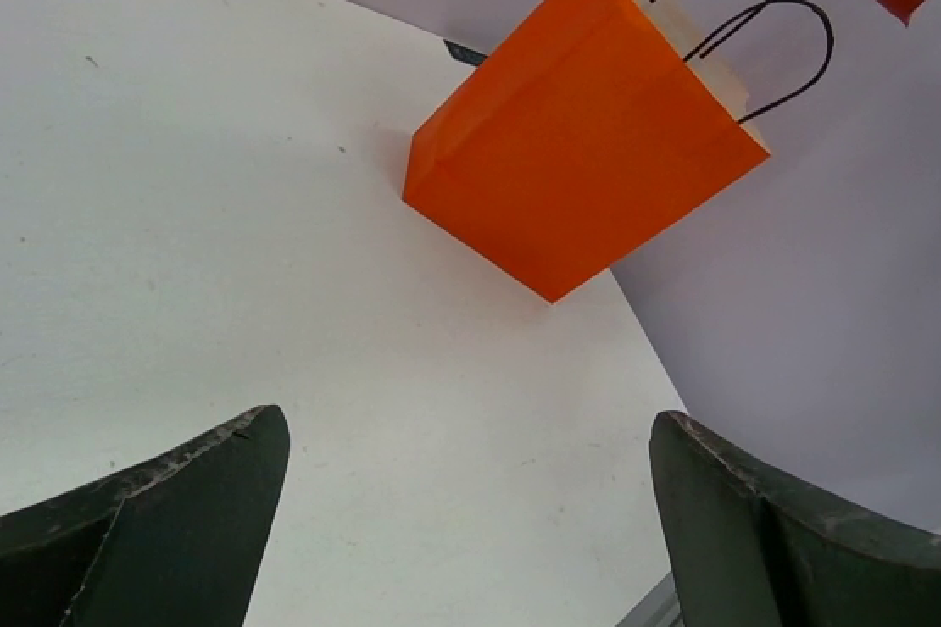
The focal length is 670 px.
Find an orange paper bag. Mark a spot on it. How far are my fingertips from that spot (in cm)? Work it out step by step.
Where the fingertips would meet: pixel (465, 423), depth ≈ 14.9 cm
Orange paper bag: pixel (582, 139), depth ≈ 56.8 cm
Ahead = object depth − fingertip depth = 56.8 − 14.9 = 41.9 cm
Right of the fingertips ≈ 8.5 cm
Down from the fingertips ≈ -19.5 cm
Total distance = √(ahead² + right² + down²) = √(41.9² + 8.5² + (-19.5)²) = 47.0 cm
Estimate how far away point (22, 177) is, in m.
0.384
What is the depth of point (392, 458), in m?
0.478
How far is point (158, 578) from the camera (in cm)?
9.4
